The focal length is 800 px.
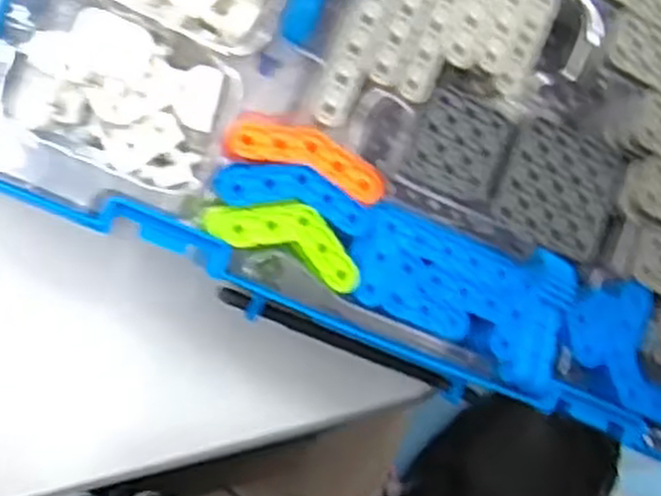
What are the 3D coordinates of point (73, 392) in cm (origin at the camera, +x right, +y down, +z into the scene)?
(-11.4, 6.4, 34.7)

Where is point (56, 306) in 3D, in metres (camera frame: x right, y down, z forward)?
(-0.120, 0.026, 0.340)

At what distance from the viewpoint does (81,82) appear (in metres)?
0.266

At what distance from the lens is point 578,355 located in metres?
0.338

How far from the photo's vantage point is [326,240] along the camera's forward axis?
30.1 cm

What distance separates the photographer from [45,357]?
342 millimetres

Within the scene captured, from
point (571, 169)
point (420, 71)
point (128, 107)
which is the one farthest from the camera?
point (571, 169)

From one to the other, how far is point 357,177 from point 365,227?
0.064 feet

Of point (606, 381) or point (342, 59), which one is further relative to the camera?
point (606, 381)

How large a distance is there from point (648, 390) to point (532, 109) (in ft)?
0.416

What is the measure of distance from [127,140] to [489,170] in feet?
0.488

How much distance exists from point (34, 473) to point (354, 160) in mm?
194

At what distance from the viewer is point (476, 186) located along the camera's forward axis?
334 mm

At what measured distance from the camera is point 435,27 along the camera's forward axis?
313mm

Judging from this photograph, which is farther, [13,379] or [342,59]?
[13,379]

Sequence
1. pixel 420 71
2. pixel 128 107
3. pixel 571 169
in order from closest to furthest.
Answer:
pixel 128 107, pixel 420 71, pixel 571 169

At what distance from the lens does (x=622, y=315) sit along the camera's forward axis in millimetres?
344

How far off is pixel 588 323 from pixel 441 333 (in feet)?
0.214

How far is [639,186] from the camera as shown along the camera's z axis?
348 millimetres

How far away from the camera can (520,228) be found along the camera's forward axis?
341 mm

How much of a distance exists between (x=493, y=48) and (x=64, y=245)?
196 millimetres

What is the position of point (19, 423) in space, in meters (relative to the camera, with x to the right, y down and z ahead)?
(-0.135, 0.076, 0.339)

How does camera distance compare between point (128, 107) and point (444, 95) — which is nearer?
point (128, 107)
